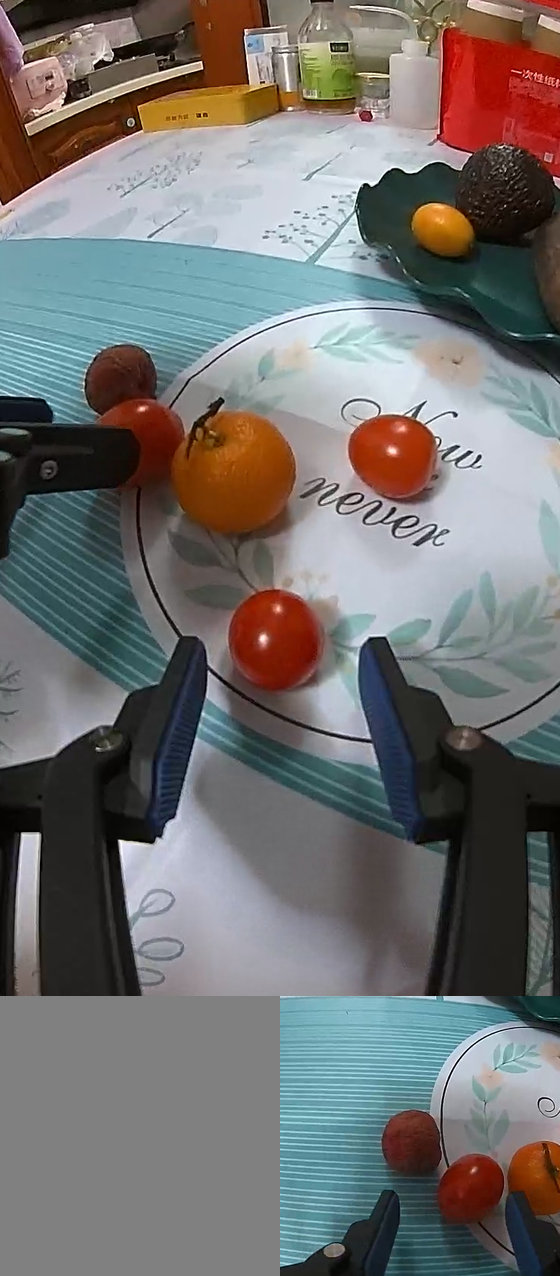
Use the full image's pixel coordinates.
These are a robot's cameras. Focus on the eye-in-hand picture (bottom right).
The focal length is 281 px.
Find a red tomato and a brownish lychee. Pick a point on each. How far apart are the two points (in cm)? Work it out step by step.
Red tomato: at (471, 1186), depth ≈ 12.4 cm
Brownish lychee: at (410, 1142), depth ≈ 12.8 cm
Offset across the image ≈ 3.4 cm
Depth offset = 12.8 − 12.4 = 0.4 cm
Total distance = √(offset across the image² + depth offset²) = √(3.4² + 0.4²) = 3.4 cm
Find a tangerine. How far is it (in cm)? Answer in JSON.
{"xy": [542, 1178], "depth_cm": 12.6}
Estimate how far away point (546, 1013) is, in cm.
21.4
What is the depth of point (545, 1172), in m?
0.127
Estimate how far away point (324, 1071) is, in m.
0.165
